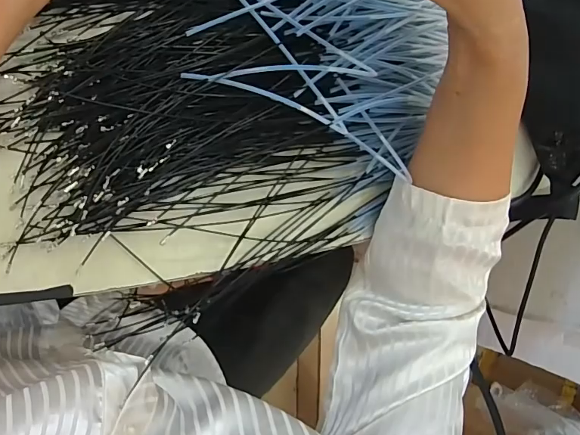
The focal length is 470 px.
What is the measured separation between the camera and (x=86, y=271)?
0.745 ft

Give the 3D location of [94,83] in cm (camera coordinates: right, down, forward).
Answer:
(-9.3, -6.5, 20.3)

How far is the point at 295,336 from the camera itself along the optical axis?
0.550 meters

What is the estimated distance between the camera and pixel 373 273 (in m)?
0.313

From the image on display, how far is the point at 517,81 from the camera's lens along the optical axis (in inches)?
7.80

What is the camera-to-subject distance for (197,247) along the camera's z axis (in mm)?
253

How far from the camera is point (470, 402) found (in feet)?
3.316

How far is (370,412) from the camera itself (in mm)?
268

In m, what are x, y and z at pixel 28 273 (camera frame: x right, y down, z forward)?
(-0.133, 0.032, 0.212)

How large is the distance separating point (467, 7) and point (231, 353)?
0.434 m

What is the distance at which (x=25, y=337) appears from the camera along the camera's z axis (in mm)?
297

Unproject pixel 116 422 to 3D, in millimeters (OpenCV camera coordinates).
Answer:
(-77, 102, 199)

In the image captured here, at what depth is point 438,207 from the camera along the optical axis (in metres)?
0.254
